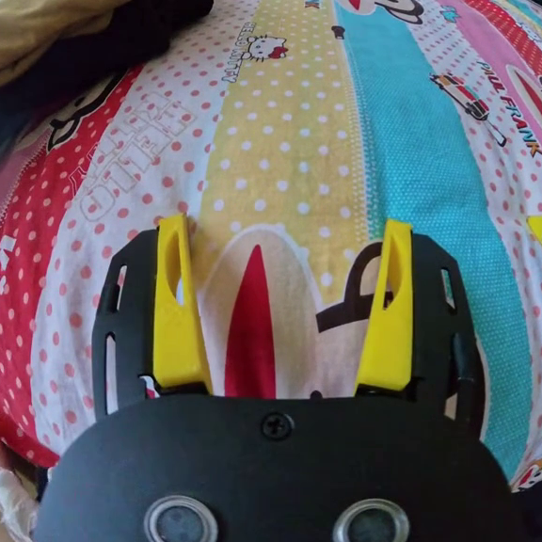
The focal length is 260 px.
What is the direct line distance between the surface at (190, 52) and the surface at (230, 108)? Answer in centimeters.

About 12.1 cm apart.

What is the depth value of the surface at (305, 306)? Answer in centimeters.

It's about 14.1 cm away.

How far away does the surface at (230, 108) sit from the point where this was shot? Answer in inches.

Depth: 7.4 in.

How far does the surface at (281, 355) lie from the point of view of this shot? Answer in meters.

The camera is 0.135 m from the surface at (281, 355).

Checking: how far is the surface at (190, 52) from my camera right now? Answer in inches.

8.5 in, roughly.

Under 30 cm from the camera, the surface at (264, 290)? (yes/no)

Yes

